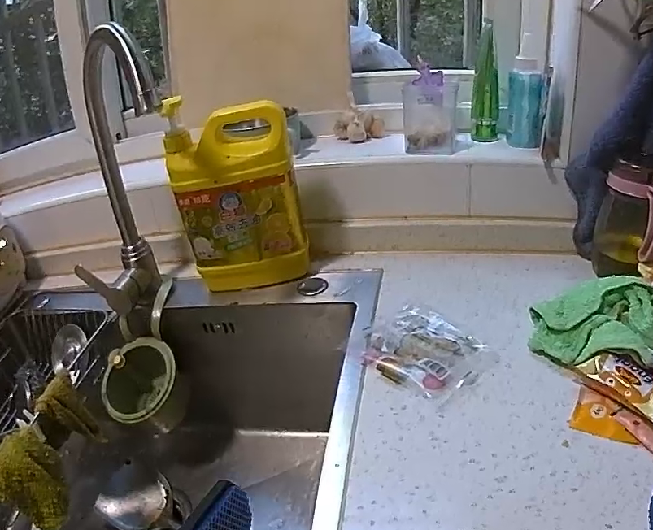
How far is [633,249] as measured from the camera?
488 millimetres

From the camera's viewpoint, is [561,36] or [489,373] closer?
[489,373]

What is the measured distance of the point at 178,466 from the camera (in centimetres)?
68.0

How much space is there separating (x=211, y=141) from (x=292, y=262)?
0.594ft

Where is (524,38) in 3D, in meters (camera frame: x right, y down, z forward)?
(0.226, -0.295, 0.550)

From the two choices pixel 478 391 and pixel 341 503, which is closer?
pixel 341 503

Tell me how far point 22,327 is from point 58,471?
0.33 m

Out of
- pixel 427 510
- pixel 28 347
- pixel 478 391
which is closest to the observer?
pixel 427 510

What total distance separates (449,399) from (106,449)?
0.58 metres

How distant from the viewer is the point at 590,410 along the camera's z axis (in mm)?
367

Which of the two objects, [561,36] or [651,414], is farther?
[561,36]

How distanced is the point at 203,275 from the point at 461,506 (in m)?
0.43

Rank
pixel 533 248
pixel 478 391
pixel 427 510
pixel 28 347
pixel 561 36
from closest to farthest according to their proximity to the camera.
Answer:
pixel 427 510
pixel 478 391
pixel 561 36
pixel 533 248
pixel 28 347

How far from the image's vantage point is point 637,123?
1.563ft

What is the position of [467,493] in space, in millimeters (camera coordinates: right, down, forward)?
(100, 167, 328)

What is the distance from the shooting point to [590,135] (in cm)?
52.3

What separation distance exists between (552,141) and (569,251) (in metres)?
0.15

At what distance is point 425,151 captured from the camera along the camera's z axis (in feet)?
2.01

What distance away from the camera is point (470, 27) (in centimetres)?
73.8

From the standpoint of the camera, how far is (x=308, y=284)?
2.033 ft

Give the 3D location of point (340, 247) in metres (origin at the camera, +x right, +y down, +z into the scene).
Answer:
(0.018, -0.023, 0.667)

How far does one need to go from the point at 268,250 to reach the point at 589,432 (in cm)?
40.6

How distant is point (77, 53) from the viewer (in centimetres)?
70.3
